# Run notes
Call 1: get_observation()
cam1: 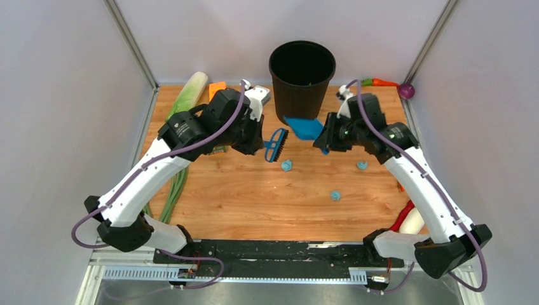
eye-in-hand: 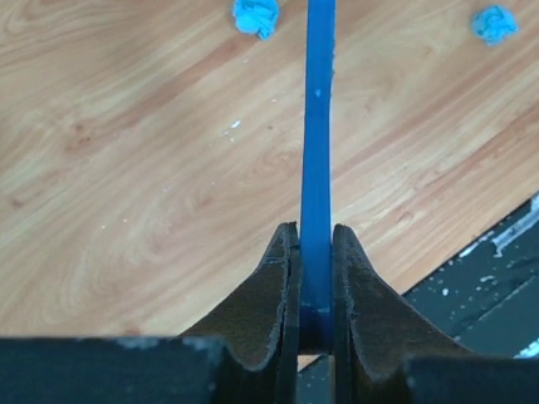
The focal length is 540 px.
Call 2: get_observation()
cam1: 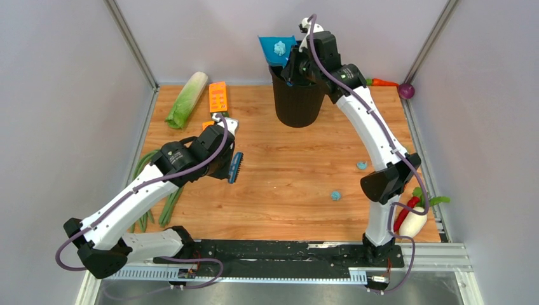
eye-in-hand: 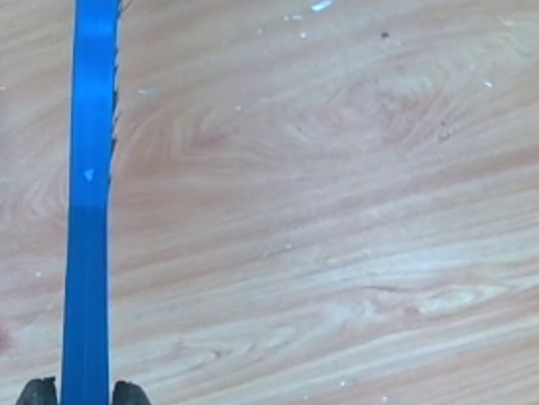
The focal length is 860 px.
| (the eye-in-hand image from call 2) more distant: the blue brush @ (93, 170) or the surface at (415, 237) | the surface at (415, 237) |
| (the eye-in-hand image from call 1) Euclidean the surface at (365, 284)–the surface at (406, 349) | 0.03 meters |
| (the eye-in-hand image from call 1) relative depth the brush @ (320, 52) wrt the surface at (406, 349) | 0.08 meters |
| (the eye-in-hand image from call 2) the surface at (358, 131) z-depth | 0.38 meters |
